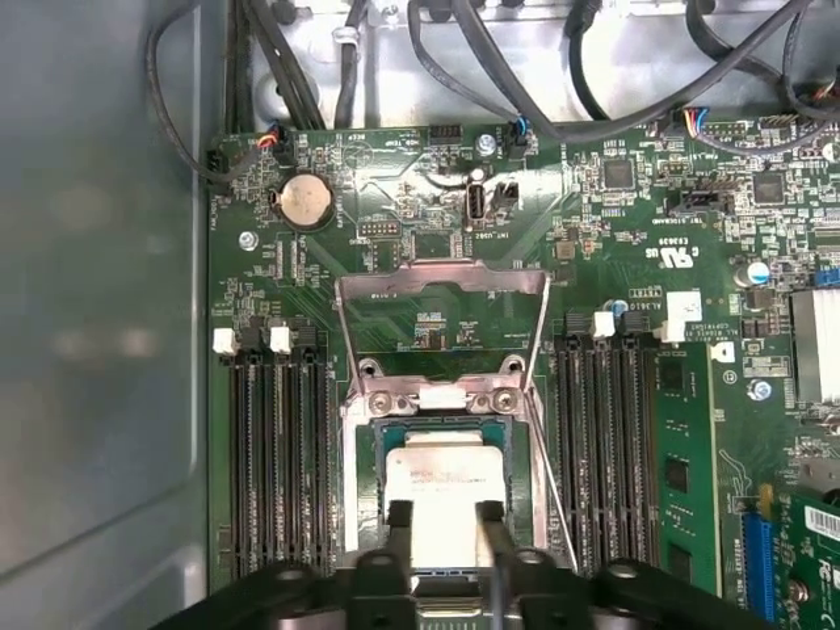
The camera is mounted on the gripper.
Taking the coin battery as reference, the chip appears on the right side in the photo.
Looking at the image, the chip is positioned relative to the coin battery in this vertical direction: down.
Which way the socket moves to reach the coin battery, left or right in the image: left.
The way the coin battery must go, vertically in the frame, to land at the socket is down.
